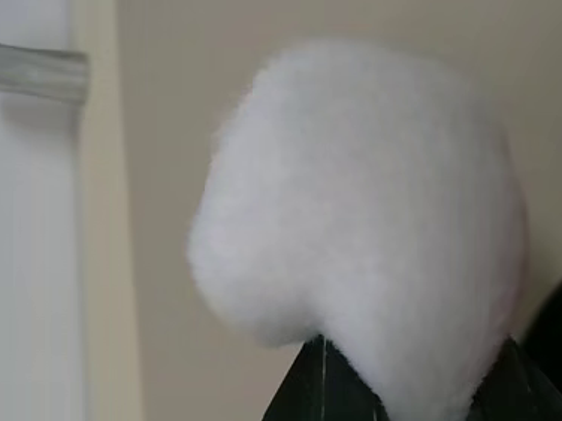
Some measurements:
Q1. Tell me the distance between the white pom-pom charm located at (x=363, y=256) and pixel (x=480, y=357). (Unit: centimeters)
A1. Estimated: 1.7 cm.

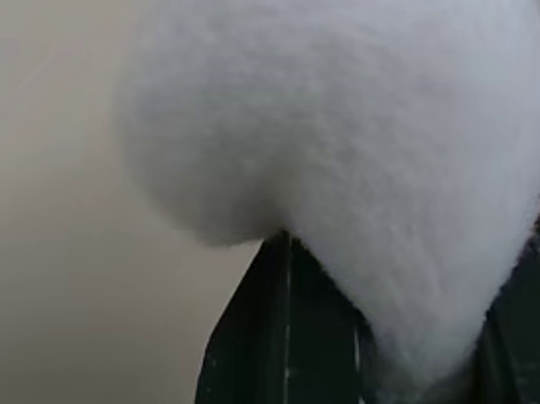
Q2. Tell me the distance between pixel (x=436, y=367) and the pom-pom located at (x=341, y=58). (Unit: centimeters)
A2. Estimated: 2.7 cm.

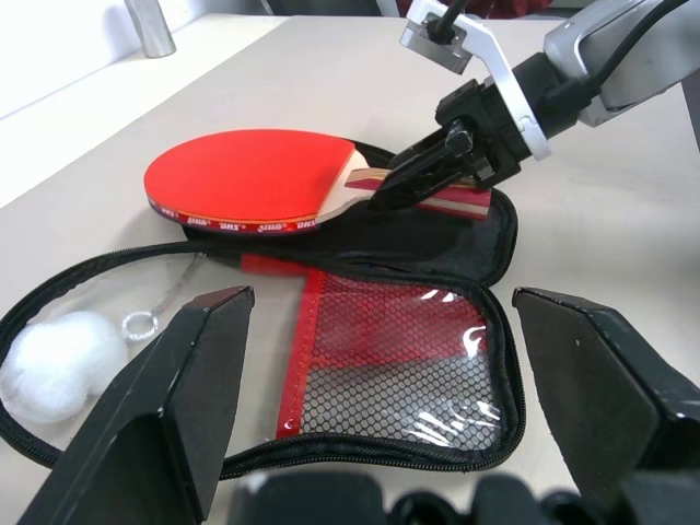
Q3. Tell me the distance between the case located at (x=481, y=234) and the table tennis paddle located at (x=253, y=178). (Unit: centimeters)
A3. Estimated: 17.4 cm.

